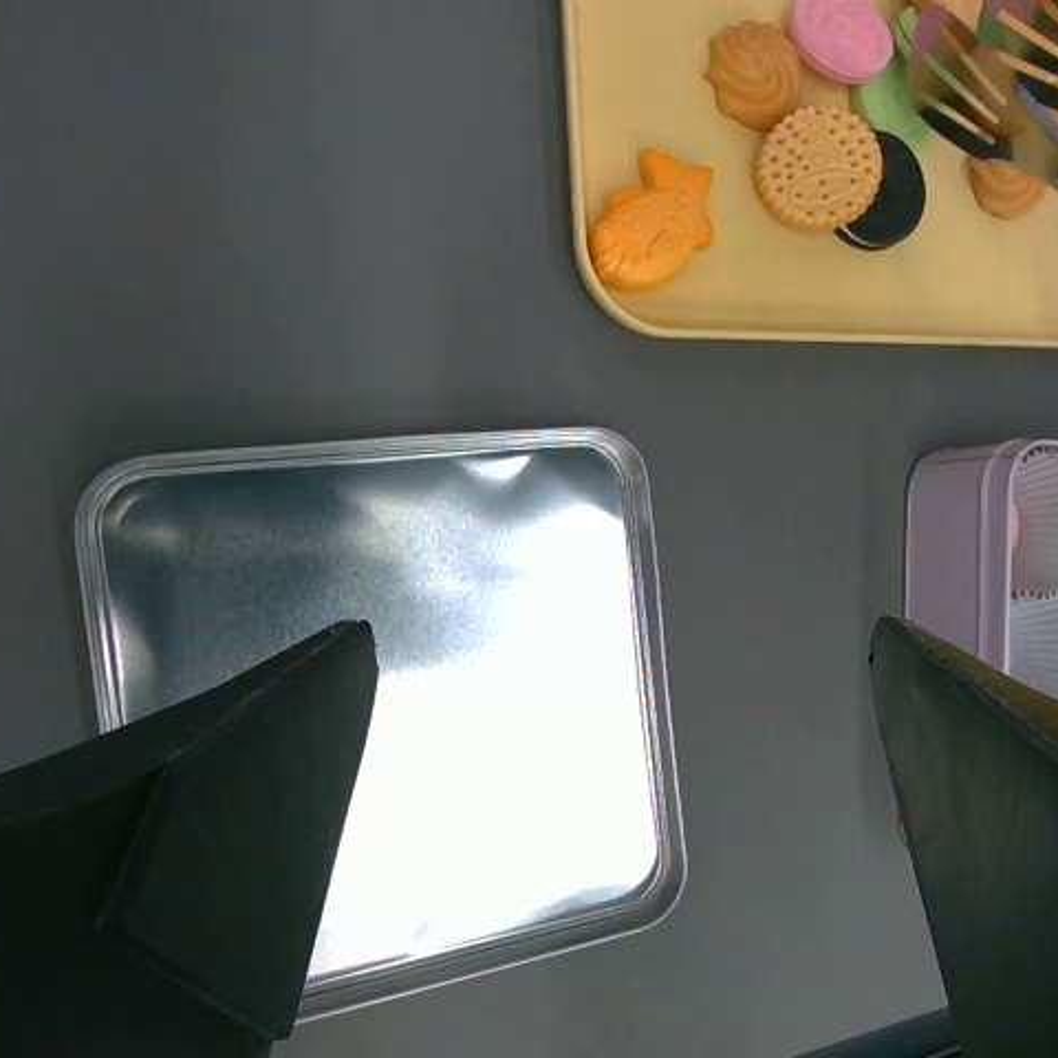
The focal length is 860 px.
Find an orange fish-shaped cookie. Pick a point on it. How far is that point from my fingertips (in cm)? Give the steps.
Where the fingertips would meet: pixel (620, 641), depth ≈ 14.9 cm
Orange fish-shaped cookie: pixel (651, 230), depth ≈ 30.8 cm
Forward = object depth − fingertip depth = 30.8 − 14.9 = 15.9 cm
Right of the fingertips ≈ 1.2 cm
Down from the fingertips ≈ -12.7 cm
Total distance = √(forward² + right² + down²) = √(15.9² + 1.2² + (-12.7)²) = 20.4 cm
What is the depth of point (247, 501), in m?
0.277
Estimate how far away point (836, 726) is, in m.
0.361
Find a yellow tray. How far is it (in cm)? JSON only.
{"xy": [1048, 281], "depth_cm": 40.0}
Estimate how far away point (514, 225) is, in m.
0.310
